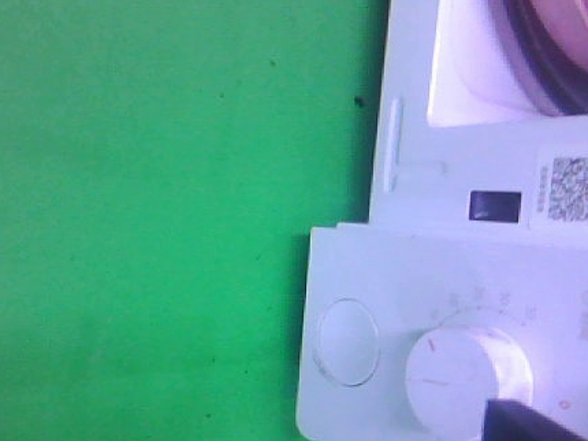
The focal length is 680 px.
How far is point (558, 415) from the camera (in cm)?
20.1
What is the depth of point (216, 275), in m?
0.295
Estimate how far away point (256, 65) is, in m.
0.292
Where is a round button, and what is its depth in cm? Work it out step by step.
Location: (349, 344)
Edges: (347, 299), (347, 385)
Apparent size = 385 - 299 = 86 px
Physical size ≈ 3.4 cm
Distance = focal length * physical size / apparent size = 680 * 3.4 / 86 = 26.9 cm
